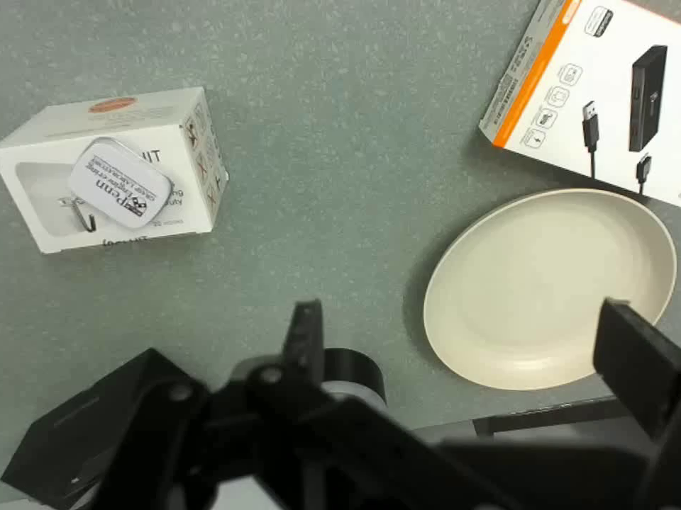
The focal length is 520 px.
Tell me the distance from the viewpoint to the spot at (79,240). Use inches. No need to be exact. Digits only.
16
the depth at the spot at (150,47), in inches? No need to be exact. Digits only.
16
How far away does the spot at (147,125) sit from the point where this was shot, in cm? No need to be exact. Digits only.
36
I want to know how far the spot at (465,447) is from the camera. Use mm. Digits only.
93
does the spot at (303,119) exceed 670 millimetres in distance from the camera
no
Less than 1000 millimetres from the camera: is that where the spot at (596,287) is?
yes
